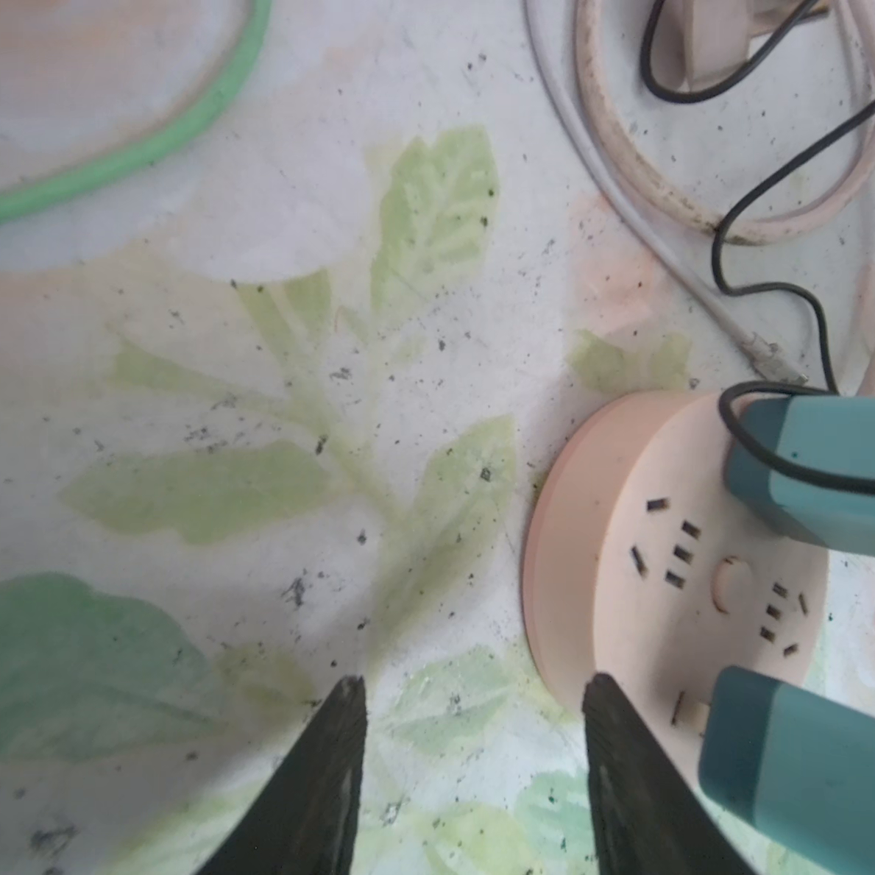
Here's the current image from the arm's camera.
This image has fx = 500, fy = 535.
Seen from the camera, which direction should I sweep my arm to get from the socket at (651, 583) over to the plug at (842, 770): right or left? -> right
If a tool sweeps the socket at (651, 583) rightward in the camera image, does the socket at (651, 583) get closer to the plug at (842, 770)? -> yes
